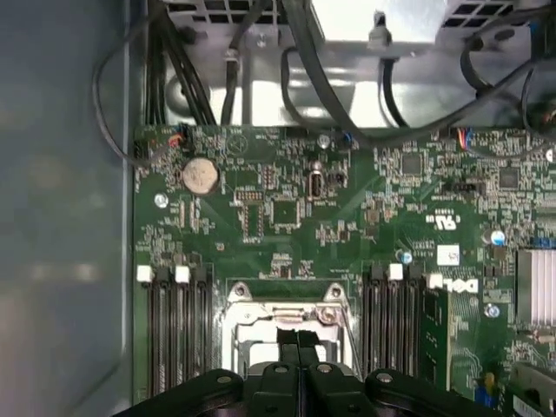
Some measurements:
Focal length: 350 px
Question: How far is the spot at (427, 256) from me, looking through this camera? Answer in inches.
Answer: 8.0 inches

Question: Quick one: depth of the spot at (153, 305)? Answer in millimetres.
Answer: 200 millimetres

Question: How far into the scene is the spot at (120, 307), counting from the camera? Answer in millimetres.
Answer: 192 millimetres

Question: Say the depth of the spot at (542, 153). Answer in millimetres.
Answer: 204 millimetres

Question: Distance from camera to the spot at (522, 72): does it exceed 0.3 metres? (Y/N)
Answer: N

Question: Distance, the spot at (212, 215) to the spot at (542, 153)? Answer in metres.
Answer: 0.200 metres

